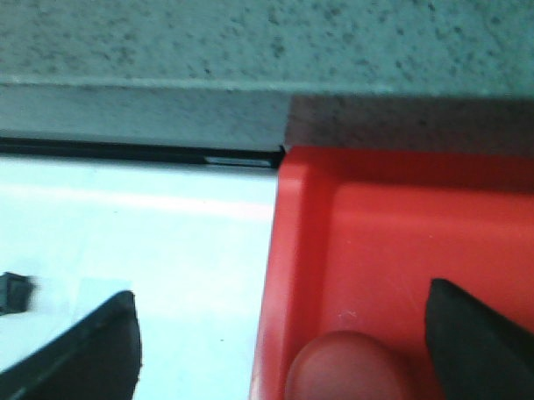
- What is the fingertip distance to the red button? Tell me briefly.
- roughly 3.1 centimeters
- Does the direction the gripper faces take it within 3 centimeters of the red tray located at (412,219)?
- no
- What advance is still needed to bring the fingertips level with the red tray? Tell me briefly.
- 10.4 centimeters more.
